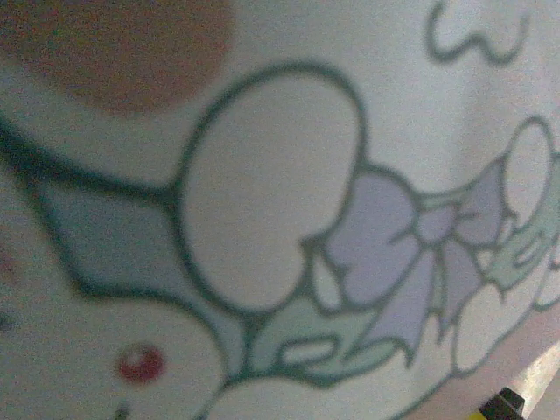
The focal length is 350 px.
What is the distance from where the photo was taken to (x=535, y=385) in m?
0.422
